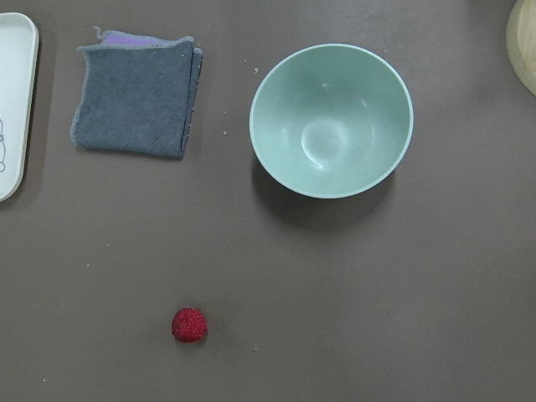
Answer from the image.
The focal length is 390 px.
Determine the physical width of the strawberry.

I'd put it at 3.0 centimeters.

